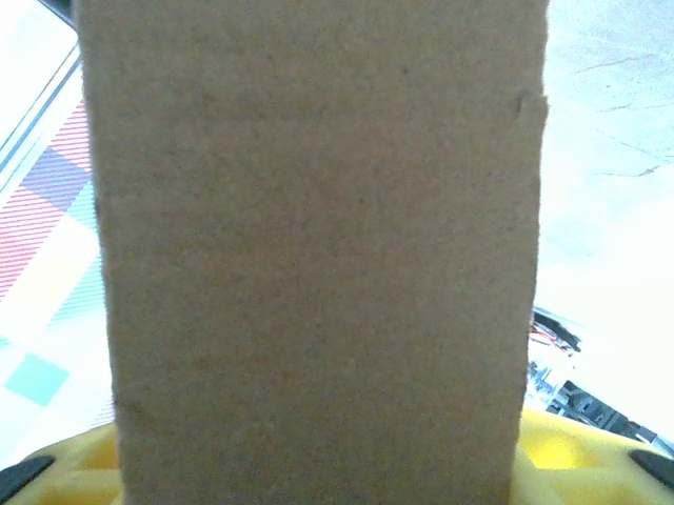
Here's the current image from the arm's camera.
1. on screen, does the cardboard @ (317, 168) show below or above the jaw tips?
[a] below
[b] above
[b]
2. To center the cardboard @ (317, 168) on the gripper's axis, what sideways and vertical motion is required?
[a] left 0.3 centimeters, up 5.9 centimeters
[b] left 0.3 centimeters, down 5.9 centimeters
[a]
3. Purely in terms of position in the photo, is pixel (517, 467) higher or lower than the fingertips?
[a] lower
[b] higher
[a]
